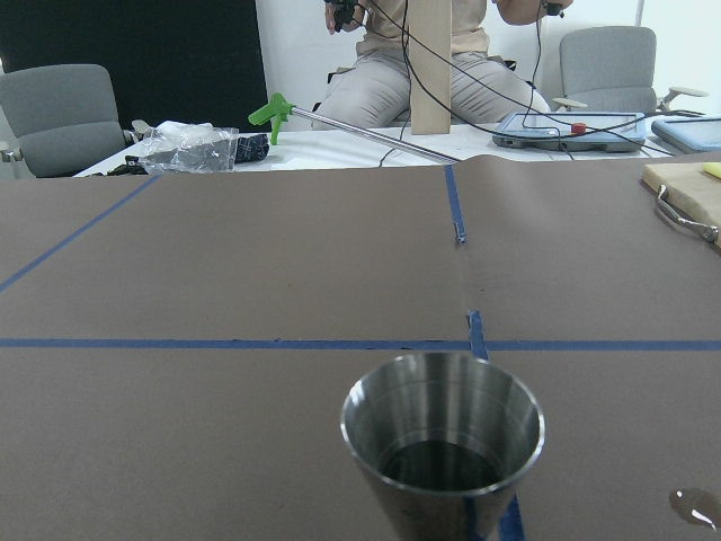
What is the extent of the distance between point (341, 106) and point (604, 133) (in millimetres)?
689

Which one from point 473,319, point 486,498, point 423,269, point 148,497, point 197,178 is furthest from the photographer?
point 197,178

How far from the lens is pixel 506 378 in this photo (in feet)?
0.440

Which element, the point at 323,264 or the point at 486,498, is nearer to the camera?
the point at 486,498

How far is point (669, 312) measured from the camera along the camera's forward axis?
0.359 meters

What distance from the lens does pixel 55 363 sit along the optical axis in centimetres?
35.7

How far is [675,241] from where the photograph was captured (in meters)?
0.452

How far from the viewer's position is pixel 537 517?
0.228m

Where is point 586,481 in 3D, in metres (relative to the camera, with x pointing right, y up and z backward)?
(0.105, -0.097, -0.243)

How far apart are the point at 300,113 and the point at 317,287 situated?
0.857 metres

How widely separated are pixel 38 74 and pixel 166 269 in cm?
205.9

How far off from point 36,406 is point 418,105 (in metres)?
1.079

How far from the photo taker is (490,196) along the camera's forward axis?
0.578 m

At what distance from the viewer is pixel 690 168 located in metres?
0.565

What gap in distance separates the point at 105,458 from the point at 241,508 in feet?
0.288

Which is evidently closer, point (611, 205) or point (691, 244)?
point (691, 244)

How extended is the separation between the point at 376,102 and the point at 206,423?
1.331 m

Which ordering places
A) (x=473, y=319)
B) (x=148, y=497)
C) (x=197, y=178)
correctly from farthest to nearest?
(x=197, y=178) → (x=473, y=319) → (x=148, y=497)

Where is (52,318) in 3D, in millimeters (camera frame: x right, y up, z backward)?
(-242, -35, -410)

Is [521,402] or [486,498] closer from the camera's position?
[486,498]

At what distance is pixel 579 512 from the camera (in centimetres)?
22.9

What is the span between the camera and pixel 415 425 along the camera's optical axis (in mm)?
149

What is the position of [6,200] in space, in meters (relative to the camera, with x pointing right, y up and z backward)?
(-0.468, 0.097, -0.687)
